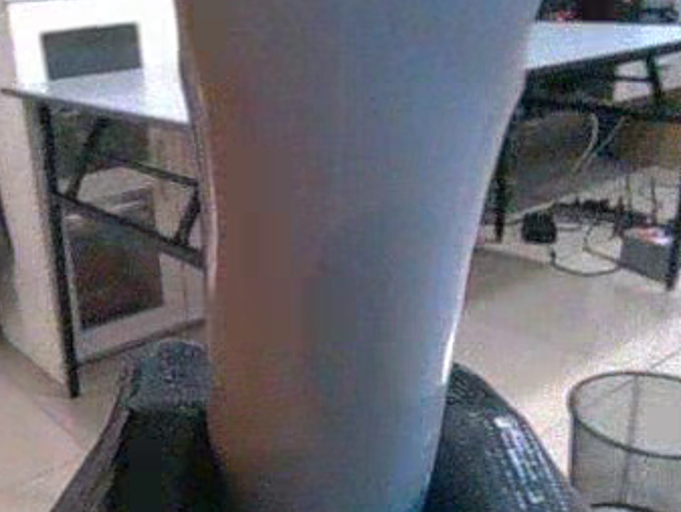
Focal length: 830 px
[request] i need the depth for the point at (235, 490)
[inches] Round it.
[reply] Roughly 3 in.
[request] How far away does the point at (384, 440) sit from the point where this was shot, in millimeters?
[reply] It's about 64 mm away.
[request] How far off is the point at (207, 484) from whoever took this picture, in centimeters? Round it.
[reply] 6 cm.
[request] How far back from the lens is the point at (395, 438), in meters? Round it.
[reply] Roughly 0.06 m from the viewpoint.
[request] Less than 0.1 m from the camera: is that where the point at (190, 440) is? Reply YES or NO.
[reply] YES.
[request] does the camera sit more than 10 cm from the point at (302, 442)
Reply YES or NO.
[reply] NO.
